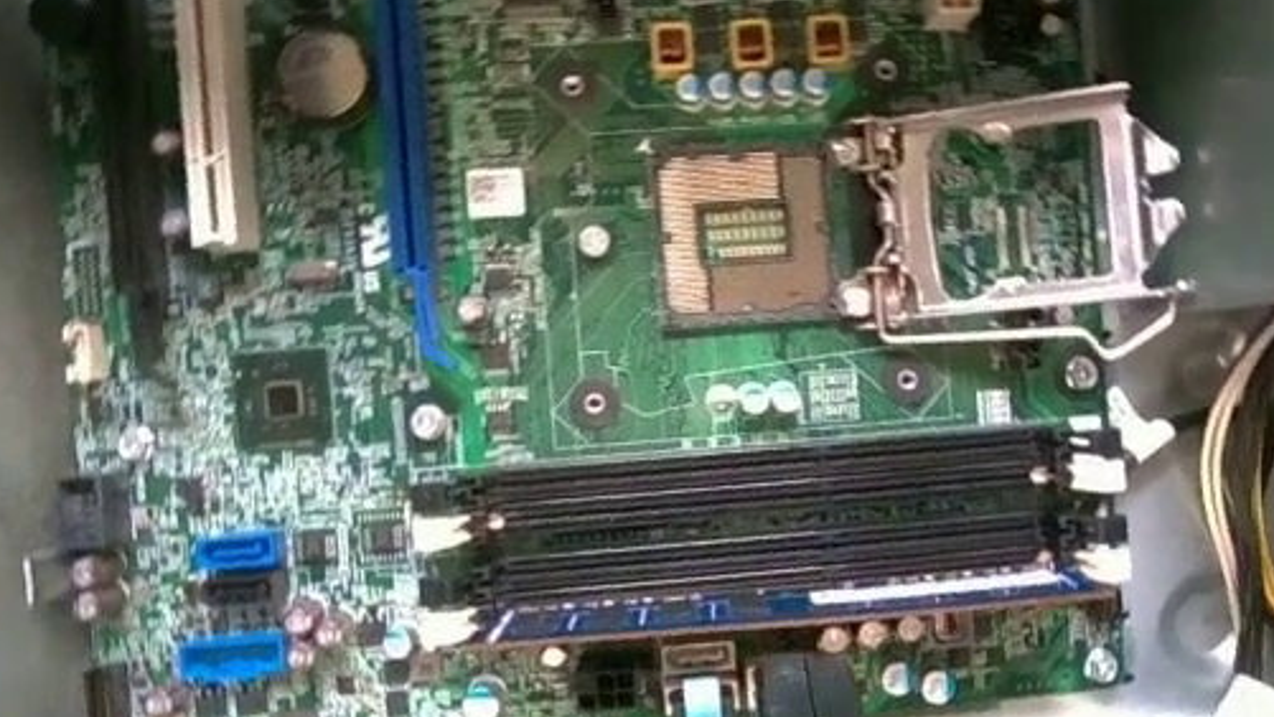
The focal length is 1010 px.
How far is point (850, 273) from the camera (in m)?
0.24
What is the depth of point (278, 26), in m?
0.23
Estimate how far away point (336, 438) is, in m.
0.23
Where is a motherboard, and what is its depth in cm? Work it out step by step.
Position in the image: (575, 176)
Edge pixels: (64, 268), (1135, 251)
Span in the image = sqrt((1135 - 64)^2 + (268 - 251)^2) = 1071 px
Real span: about 24.4 cm
Depth = focal length * real span / span in the image = 1010 * 24.4 / 1071 = 23.0 cm
